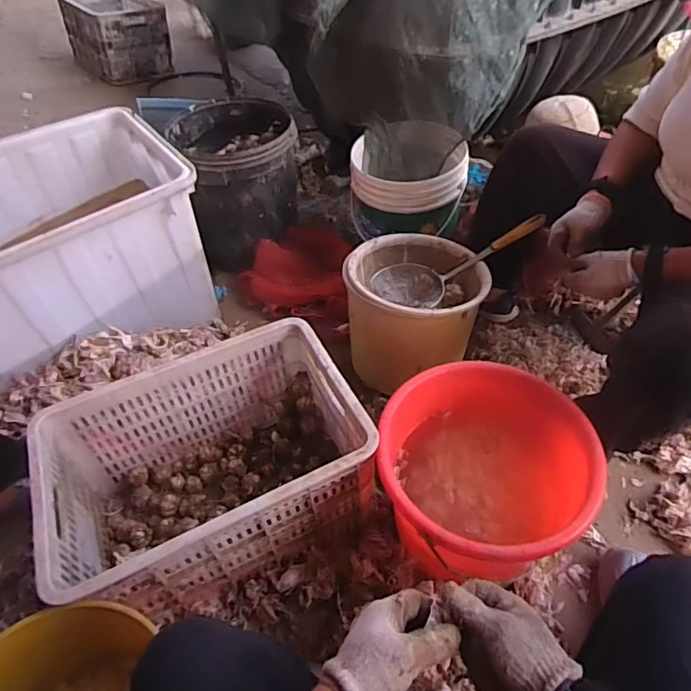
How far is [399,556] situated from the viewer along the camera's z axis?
36.38 inches

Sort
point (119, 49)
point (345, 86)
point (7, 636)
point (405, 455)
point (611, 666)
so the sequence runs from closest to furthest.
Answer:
point (611, 666), point (7, 636), point (405, 455), point (345, 86), point (119, 49)

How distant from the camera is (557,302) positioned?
1.386 meters

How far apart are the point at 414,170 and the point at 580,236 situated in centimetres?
66.8

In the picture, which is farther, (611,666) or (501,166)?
(501,166)

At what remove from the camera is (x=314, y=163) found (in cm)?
197.6

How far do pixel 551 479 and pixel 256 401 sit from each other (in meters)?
0.615

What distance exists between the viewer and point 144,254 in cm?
116.8

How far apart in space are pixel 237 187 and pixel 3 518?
0.936m

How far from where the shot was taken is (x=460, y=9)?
1.215m

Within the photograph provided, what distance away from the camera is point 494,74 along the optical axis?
1.298 m

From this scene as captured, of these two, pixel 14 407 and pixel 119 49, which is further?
pixel 119 49

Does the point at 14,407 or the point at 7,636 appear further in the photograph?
the point at 14,407

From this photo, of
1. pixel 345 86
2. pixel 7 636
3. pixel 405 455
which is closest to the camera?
pixel 7 636

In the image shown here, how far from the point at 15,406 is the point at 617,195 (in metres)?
1.322

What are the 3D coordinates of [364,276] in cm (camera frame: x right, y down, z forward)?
(4.6, -16.4, 121.1)

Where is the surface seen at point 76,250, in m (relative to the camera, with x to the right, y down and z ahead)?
(-0.546, -0.193, 1.034)

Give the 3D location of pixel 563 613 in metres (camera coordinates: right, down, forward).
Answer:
(0.399, 0.489, 0.932)

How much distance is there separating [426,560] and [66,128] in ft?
4.556

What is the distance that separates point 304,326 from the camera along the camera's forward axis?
1.014 metres

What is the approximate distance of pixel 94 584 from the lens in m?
0.713

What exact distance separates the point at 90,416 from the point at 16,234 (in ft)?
2.424

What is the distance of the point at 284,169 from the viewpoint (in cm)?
140.4
